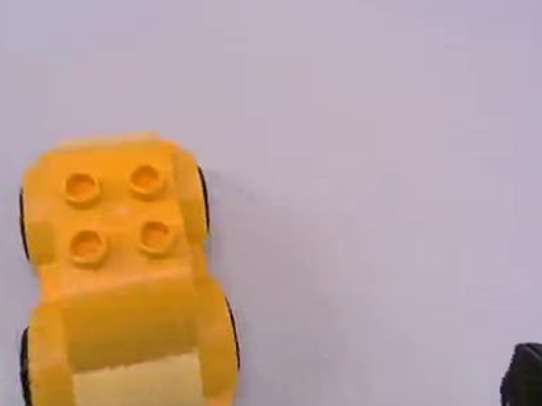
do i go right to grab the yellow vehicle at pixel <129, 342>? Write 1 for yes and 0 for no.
0
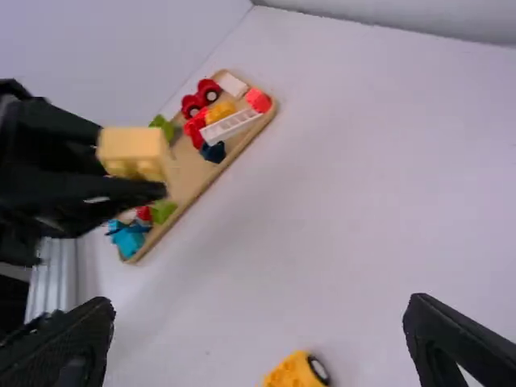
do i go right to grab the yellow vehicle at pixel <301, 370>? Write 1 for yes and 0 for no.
1
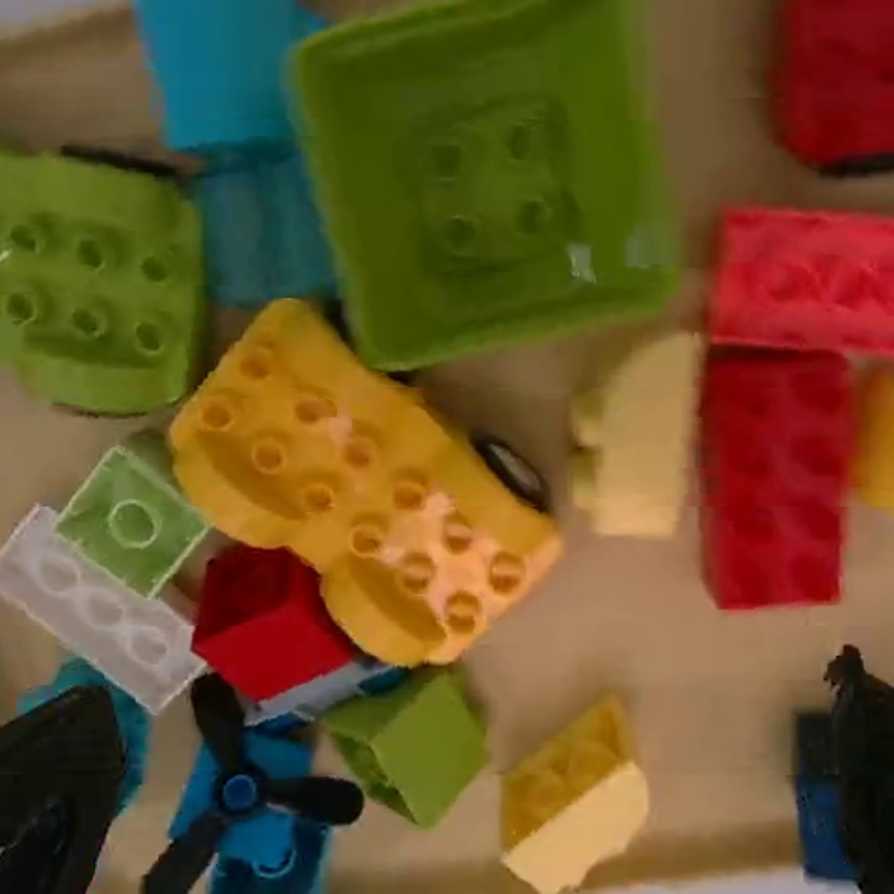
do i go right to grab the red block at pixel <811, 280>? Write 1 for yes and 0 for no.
1
